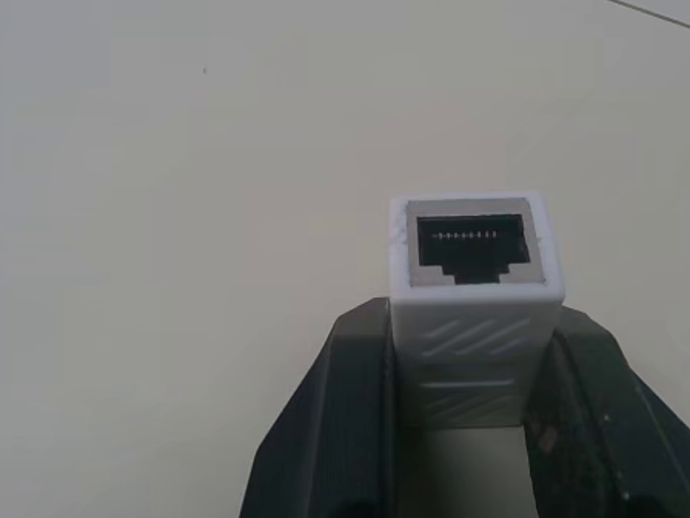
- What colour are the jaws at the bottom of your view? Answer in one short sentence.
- The jaws are black.
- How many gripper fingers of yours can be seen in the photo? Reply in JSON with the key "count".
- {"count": 2}
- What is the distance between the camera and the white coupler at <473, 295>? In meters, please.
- 0.072 m
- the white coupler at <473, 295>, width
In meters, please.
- 0.020 m
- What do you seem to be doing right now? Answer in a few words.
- Gripping a network cable coupler
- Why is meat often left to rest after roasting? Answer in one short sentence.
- Resting helps the meat keep its juices when it is cut.
